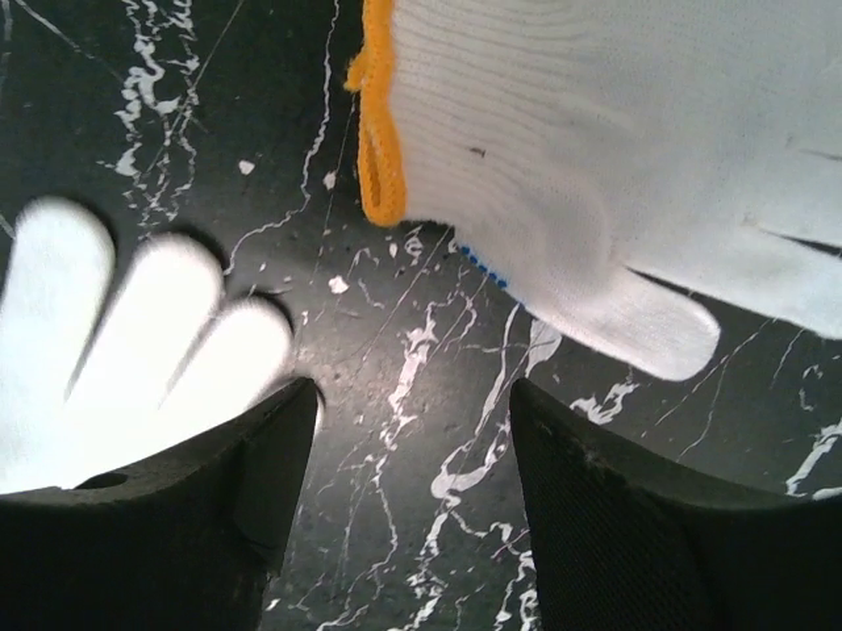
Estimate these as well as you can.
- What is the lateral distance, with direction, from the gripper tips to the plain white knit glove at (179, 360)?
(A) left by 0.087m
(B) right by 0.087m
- A
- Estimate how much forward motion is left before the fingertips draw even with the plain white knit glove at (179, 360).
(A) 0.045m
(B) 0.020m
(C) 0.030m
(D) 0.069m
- C
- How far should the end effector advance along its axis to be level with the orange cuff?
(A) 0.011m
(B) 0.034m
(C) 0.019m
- B
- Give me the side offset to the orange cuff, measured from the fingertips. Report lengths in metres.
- Left by 0.009m.
